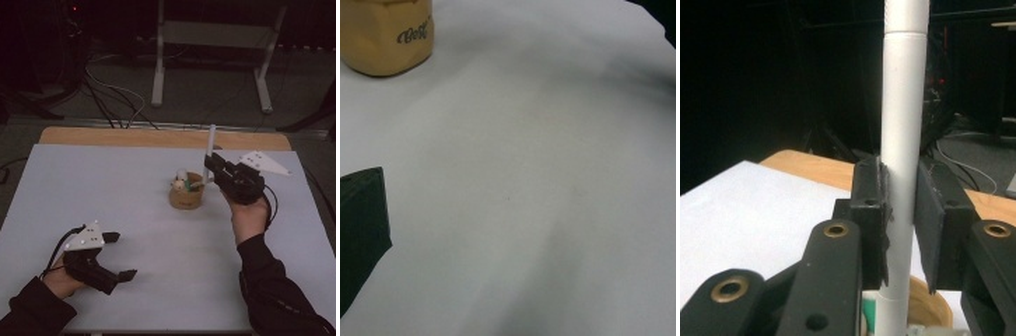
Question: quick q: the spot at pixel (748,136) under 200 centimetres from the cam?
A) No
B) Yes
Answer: B)

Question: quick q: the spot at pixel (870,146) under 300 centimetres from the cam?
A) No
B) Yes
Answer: B)

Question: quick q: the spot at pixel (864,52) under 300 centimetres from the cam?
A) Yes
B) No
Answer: A)

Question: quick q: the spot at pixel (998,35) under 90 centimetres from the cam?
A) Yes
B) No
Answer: B)

